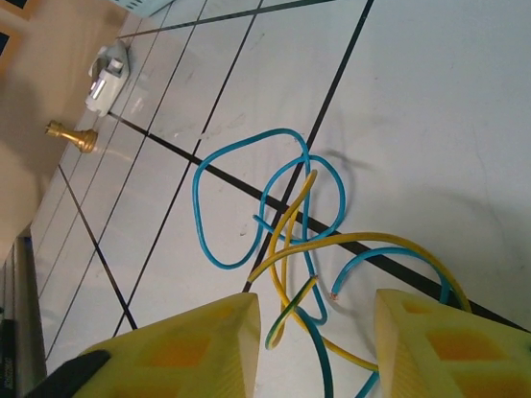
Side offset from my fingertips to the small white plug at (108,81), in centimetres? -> Left 21.5 cm
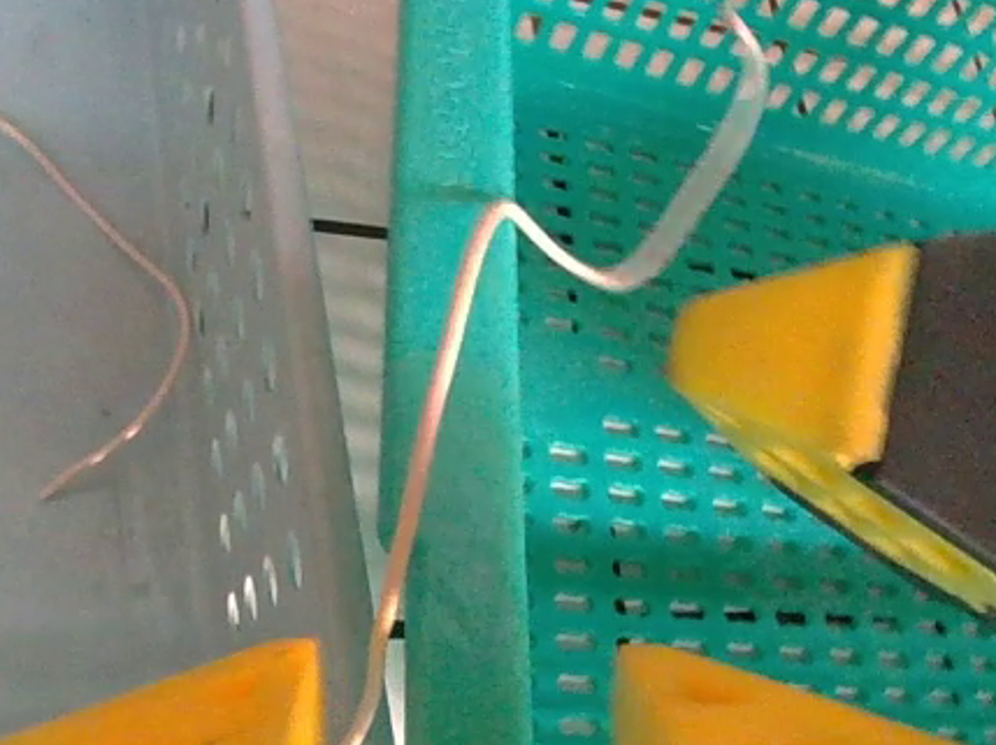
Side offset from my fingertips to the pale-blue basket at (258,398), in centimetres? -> Left 3.3 cm
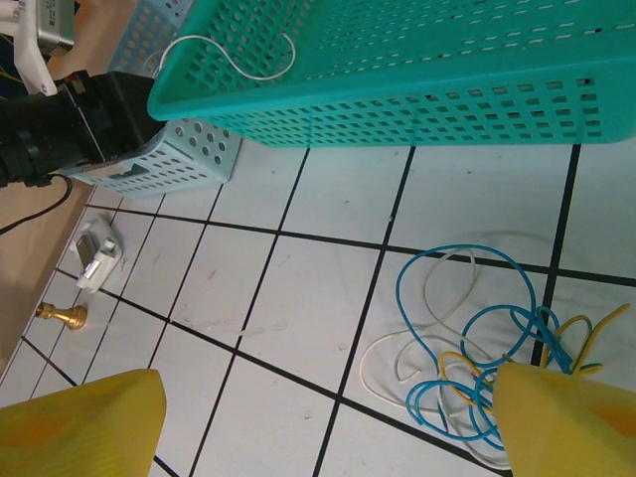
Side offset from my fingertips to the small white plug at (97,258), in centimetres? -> Left 25.2 cm
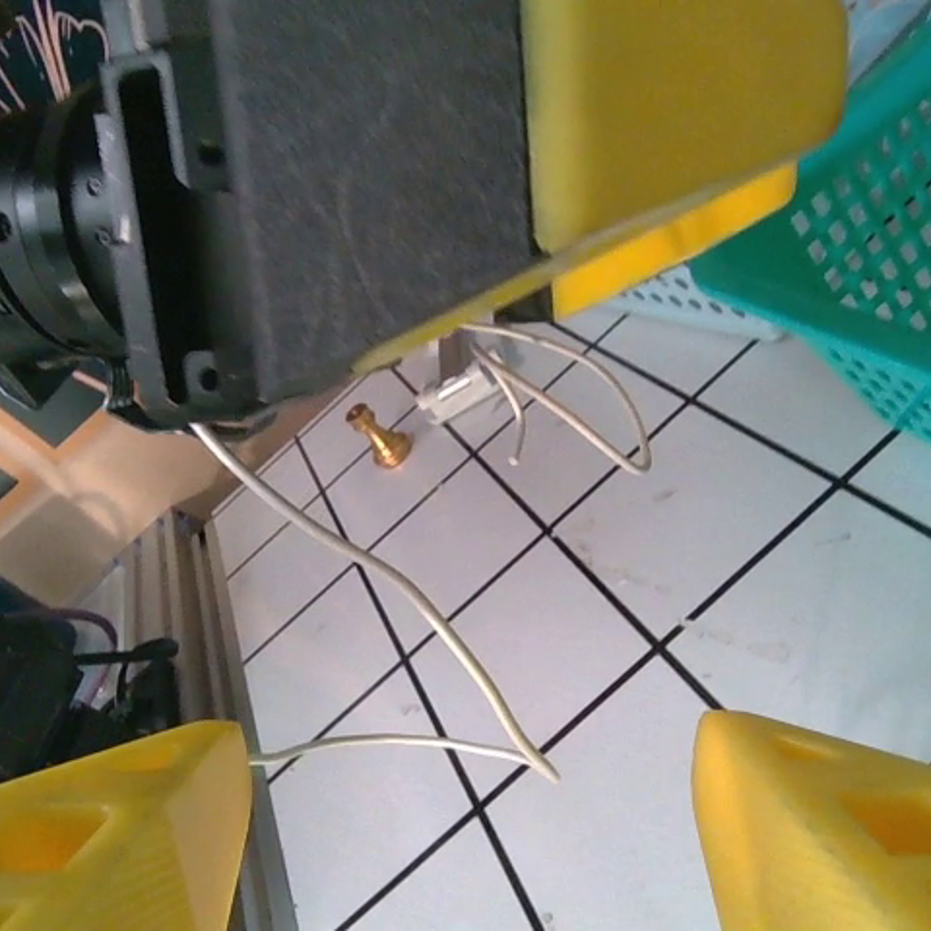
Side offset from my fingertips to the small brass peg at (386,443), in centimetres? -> Left 4.6 cm
